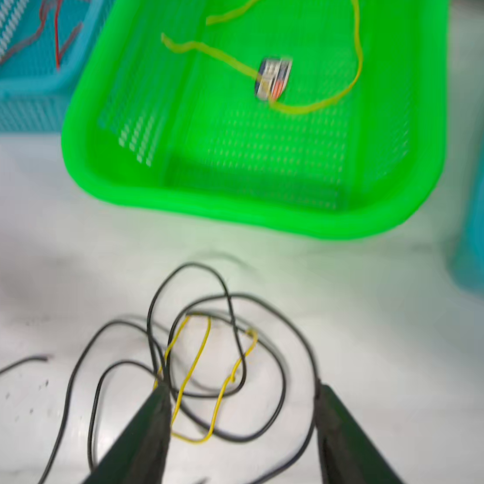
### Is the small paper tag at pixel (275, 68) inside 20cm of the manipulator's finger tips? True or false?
false

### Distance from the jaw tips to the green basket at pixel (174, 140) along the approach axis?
about 26.2cm

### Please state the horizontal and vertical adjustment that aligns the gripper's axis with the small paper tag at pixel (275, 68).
right 3.5cm, up 10.3cm

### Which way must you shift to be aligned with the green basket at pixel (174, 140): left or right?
left

